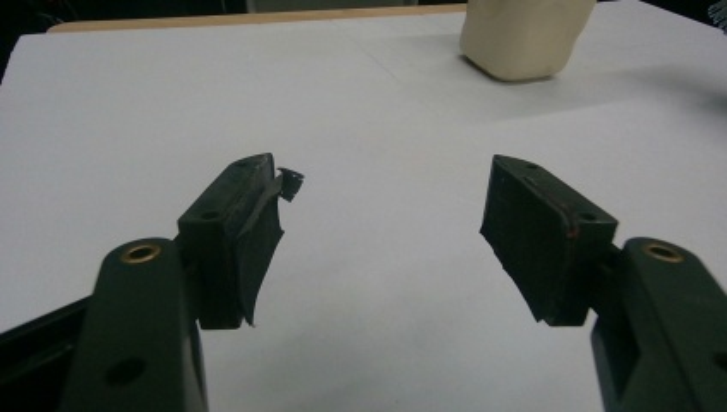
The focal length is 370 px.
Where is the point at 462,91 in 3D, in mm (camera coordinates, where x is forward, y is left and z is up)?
(310, -82, 96)

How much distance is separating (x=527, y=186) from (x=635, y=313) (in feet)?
0.120

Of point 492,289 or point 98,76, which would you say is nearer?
point 492,289

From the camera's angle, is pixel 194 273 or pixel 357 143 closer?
pixel 194 273

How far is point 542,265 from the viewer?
0.284 ft

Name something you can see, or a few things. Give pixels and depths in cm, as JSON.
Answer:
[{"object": "cup", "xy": [523, 33], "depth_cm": 29.2}]

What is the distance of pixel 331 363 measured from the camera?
0.447 feet

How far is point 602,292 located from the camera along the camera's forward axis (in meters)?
0.078

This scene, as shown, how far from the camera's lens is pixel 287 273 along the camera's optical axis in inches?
6.41

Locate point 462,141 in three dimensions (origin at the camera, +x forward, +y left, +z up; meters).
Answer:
(0.254, -0.067, 0.044)

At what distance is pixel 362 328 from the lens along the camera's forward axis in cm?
14.7

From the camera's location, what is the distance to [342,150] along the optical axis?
0.235 metres

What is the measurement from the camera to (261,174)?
0.099 m

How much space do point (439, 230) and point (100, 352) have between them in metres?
0.158

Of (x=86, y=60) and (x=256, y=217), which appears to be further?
(x=86, y=60)

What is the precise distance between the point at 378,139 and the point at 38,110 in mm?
222

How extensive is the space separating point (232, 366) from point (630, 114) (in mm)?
348

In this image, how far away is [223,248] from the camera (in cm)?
7.5
